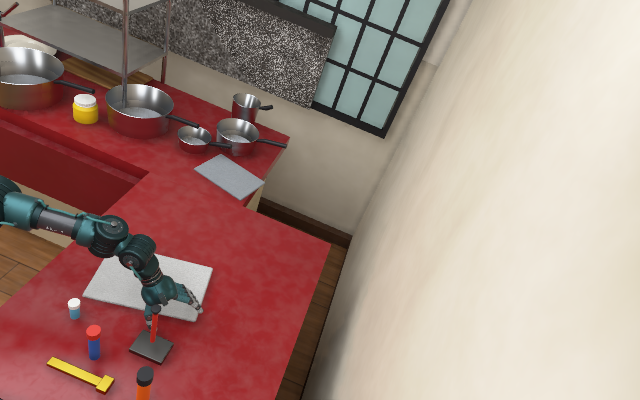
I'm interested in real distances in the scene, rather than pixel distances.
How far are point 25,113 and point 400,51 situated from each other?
69.84 inches

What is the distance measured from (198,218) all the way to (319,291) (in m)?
1.319

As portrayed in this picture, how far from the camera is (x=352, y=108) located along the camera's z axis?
8.335 feet

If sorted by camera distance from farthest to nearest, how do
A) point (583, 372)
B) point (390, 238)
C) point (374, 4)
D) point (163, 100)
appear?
point (374, 4), point (163, 100), point (390, 238), point (583, 372)

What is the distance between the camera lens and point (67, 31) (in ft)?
6.726

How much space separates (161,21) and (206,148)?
1.042 m

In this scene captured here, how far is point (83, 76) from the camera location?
2105 mm

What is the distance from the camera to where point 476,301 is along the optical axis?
0.643 m

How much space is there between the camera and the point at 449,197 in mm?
1028

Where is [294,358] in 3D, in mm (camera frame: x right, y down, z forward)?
(-140, 872, 2382)

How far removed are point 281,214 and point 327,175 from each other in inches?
18.86

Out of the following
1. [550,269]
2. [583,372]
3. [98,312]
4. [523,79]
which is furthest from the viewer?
[98,312]

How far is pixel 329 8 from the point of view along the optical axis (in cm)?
225.4

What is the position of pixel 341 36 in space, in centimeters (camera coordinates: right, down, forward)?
(11.5, -87.7, 232.3)

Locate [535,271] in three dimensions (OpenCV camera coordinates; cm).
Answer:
(25.8, 8.6, 51.8)

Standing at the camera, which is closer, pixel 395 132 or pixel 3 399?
pixel 3 399

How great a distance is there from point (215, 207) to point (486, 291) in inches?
50.99

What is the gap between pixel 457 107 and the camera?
4.522 ft

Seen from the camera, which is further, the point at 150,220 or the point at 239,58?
the point at 239,58

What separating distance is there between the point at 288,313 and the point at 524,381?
108.3 cm

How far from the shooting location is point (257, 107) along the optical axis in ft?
7.009

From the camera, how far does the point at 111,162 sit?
5.901 feet

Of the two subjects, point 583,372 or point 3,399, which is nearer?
point 583,372
